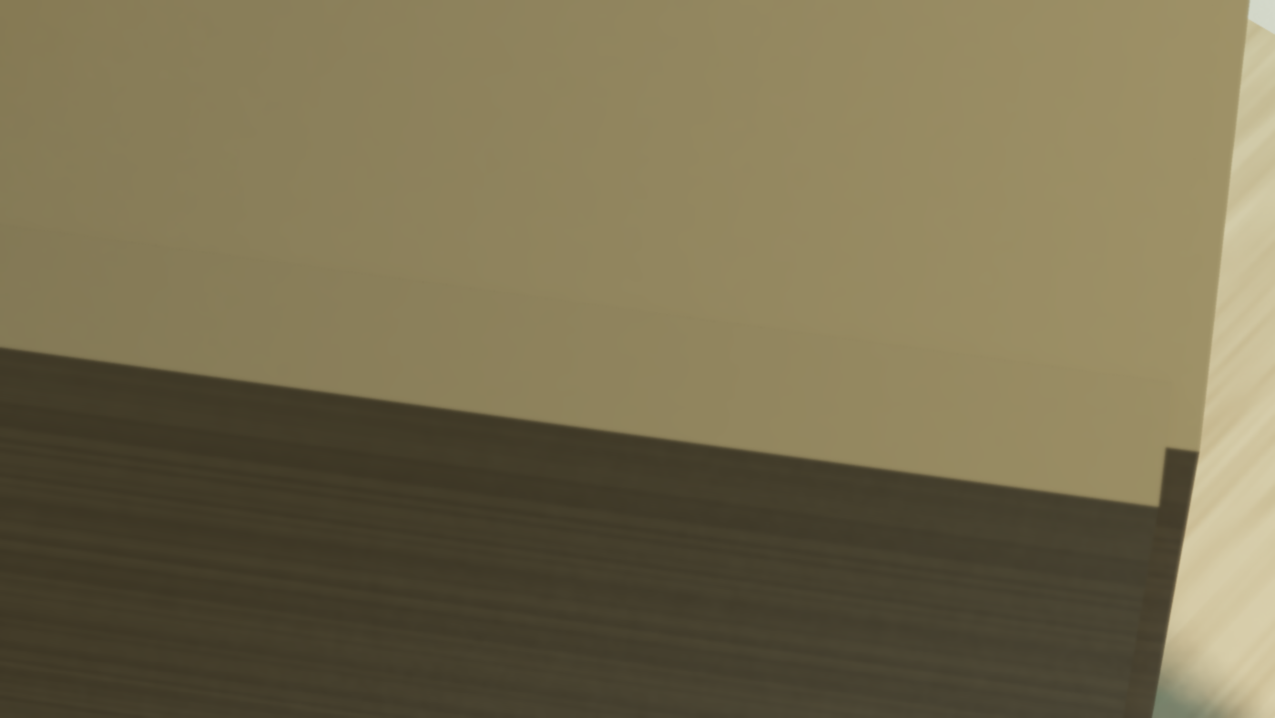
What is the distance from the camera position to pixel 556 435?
0.427 meters

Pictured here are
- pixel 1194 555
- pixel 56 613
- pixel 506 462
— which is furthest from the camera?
pixel 1194 555

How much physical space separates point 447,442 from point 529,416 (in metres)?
0.011

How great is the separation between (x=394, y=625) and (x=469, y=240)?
47 millimetres

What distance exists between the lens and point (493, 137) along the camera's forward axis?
1.476 ft

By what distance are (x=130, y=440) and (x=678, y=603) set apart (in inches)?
2.41

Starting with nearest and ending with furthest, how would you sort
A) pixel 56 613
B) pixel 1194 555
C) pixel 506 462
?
pixel 506 462, pixel 56 613, pixel 1194 555

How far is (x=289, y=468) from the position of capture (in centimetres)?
44.0

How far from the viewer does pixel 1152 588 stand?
0.444 m

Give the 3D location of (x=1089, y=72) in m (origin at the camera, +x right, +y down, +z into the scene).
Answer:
(0.049, -0.031, 0.455)

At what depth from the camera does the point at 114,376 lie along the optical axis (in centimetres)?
43.3

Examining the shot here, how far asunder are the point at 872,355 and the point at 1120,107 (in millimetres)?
44

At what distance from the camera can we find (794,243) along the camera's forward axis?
0.441 meters

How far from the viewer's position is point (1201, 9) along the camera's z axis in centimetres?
46.1

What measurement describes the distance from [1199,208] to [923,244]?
30 millimetres

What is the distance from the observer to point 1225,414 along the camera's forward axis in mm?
1110

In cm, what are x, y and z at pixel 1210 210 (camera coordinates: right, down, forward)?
(6.1, -1.6, 44.3)

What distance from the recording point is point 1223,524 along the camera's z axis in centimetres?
108.8

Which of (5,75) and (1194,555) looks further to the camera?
(1194,555)

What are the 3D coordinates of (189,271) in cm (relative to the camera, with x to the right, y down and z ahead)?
(-4.7, -0.9, 43.8)

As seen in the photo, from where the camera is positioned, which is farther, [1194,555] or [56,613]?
[1194,555]

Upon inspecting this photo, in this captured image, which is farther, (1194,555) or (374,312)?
(1194,555)

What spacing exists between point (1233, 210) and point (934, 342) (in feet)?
2.406
